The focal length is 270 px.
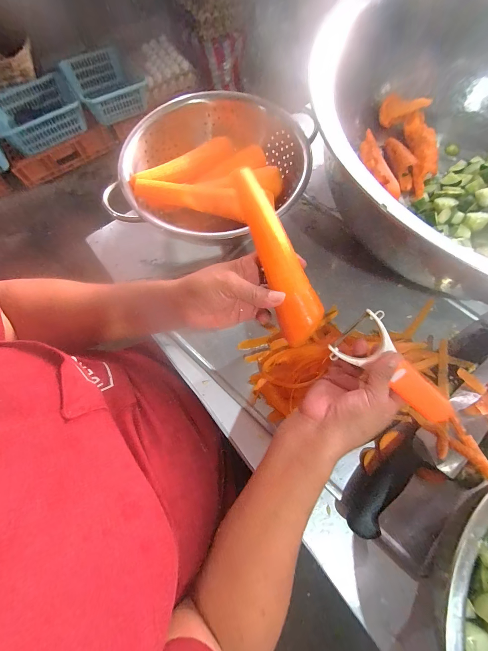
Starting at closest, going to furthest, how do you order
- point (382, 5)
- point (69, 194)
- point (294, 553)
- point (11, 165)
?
point (294, 553), point (382, 5), point (11, 165), point (69, 194)

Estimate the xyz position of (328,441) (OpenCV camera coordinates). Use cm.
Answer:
(7.6, 10.4, 24.0)

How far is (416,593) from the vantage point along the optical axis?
0.300 metres

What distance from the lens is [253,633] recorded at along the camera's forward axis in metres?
0.214

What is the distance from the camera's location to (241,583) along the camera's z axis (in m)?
0.226

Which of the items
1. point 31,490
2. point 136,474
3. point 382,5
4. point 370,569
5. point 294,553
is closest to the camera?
point 31,490

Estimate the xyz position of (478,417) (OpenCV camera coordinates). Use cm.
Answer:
(29.1, 11.5, 33.4)

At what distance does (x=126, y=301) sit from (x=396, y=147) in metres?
0.518

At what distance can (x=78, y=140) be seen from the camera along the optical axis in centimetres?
134.6

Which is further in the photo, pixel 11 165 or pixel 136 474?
pixel 11 165

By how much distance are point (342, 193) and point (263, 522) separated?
1.462 ft

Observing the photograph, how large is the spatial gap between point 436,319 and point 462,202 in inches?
7.42

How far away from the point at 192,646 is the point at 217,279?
28.8 centimetres

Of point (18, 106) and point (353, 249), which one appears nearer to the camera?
point (353, 249)

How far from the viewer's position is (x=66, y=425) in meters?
0.187

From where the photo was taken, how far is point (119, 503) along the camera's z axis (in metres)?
0.185

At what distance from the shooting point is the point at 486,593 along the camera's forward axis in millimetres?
214

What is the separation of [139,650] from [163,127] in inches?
22.57

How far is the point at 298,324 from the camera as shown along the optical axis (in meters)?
0.267

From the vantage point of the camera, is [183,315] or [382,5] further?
[382,5]

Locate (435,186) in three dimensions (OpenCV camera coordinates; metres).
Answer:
(0.322, -0.233, 0.451)

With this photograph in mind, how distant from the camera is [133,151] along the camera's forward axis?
1.315 ft

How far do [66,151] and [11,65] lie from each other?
0.328 meters
